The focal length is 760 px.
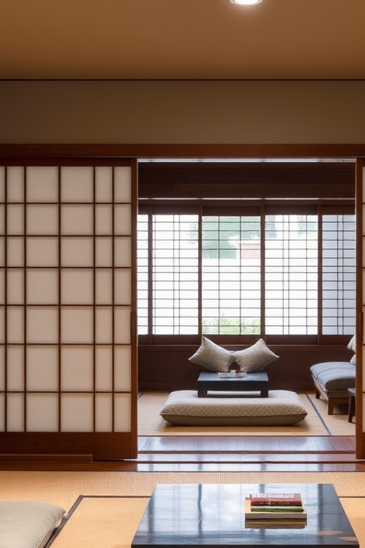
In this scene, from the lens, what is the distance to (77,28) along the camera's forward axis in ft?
15.5

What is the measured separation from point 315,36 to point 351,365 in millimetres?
4514

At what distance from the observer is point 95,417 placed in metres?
5.92

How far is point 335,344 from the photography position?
9.67m

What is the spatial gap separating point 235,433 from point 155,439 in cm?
84

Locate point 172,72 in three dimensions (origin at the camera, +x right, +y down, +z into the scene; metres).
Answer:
(-0.06, -1.43, 5.58)

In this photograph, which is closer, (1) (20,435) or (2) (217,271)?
(1) (20,435)

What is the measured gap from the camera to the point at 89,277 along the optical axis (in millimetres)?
5988

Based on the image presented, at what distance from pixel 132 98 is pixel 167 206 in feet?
13.8

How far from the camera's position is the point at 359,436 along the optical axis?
5.68m

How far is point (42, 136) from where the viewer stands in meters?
5.87

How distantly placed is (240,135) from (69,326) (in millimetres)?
1968

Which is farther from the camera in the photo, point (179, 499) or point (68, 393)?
point (68, 393)

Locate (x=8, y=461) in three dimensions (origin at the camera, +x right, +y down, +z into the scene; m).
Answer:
(-1.31, 1.42, 5.77)

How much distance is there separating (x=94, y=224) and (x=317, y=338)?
4.60m

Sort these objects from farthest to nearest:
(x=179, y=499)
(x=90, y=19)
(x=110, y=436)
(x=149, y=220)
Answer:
1. (x=149, y=220)
2. (x=110, y=436)
3. (x=90, y=19)
4. (x=179, y=499)

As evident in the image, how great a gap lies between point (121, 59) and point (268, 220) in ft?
16.4

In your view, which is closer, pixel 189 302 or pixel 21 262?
pixel 21 262

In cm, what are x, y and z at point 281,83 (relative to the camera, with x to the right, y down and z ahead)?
(74, -141, 571)

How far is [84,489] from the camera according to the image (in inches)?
193

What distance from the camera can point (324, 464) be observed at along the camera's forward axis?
18.0 ft

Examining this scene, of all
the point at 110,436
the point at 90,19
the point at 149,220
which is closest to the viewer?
the point at 90,19

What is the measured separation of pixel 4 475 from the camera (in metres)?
5.35
